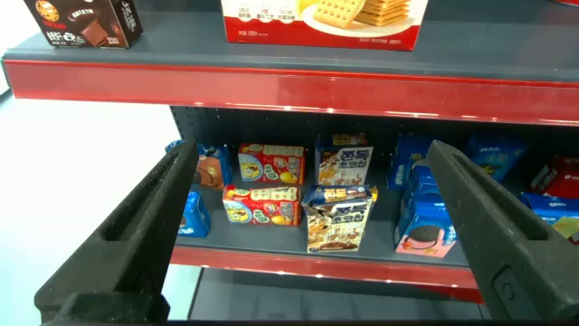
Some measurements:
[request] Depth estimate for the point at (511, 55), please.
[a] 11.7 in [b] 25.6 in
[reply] [a]
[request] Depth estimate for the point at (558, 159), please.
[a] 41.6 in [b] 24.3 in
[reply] [b]
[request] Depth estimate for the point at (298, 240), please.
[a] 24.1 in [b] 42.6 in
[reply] [a]
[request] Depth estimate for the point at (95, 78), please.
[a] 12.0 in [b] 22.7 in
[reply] [a]
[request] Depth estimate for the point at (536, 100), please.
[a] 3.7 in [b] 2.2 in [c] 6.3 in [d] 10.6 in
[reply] [d]
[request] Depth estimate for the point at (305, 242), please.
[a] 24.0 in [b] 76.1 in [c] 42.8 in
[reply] [a]
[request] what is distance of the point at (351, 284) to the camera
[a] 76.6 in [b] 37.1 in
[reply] [b]
